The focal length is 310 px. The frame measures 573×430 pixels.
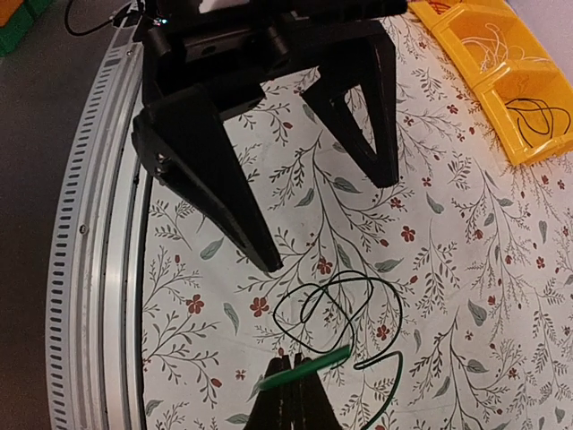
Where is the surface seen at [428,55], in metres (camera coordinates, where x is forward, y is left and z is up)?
(0.390, -0.215, 0.241)

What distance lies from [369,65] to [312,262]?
200 mm

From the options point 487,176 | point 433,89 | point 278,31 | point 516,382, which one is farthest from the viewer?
point 433,89

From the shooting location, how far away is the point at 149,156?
11.8 centimetres

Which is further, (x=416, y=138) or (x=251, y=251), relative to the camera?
(x=416, y=138)

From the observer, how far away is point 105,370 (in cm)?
25.2

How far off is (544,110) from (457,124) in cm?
19.8

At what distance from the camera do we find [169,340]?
0.875 ft

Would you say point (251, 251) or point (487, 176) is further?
point (487, 176)

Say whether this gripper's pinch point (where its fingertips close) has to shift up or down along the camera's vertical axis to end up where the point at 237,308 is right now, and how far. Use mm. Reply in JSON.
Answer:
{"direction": "down", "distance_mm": 39}

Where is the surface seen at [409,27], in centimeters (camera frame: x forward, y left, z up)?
(41.1, -20.0, 30.5)

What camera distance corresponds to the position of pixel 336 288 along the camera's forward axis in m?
0.286

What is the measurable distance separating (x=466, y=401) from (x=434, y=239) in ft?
0.612

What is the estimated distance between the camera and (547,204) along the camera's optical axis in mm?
318

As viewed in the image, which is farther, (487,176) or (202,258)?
(487,176)

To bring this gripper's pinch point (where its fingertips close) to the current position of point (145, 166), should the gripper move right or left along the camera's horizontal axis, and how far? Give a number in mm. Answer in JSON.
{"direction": "left", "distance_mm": 67}

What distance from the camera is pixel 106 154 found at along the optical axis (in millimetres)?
327

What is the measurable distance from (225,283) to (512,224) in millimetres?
345

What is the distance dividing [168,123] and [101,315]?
11.00 inches

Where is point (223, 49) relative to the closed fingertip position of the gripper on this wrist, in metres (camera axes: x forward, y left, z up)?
(0.013, 0.026, 0.116)

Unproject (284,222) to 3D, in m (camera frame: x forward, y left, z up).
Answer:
(0.306, 0.003, -0.010)

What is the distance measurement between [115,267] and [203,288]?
0.336 ft

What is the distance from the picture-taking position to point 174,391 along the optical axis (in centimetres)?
25.1

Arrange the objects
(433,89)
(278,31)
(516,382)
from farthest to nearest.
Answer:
(433,89), (516,382), (278,31)

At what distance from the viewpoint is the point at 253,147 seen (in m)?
0.332

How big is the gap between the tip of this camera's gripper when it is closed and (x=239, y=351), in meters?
0.195

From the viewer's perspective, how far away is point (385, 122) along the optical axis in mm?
144
